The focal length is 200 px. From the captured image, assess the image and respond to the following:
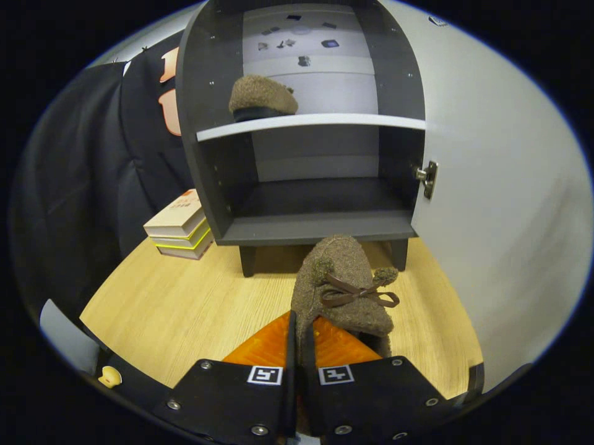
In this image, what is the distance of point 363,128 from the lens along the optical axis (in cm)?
42.6

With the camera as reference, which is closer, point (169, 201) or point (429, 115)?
point (429, 115)

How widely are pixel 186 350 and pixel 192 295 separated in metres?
0.145

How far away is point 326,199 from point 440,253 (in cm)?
26.0

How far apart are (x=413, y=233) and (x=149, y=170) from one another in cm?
99.4

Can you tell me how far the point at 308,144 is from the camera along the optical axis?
468mm

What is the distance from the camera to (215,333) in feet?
0.891

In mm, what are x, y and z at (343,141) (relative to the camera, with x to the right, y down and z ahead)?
(114, -230, 457)

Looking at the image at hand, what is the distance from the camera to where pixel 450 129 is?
5.71 inches

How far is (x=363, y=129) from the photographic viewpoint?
0.427 metres

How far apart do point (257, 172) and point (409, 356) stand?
56.6 centimetres

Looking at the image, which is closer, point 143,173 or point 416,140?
point 416,140

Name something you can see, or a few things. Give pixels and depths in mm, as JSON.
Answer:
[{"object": "dark grey shoe cabinet", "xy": [305, 225], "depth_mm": 341}, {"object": "light wooden table", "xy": [176, 309], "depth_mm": 321}]

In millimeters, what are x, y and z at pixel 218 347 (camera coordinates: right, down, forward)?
(-126, 227, 246)

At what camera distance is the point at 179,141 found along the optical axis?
0.634 meters

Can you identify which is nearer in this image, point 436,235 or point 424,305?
point 436,235

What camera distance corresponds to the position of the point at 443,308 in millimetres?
264

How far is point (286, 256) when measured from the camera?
44.5 cm
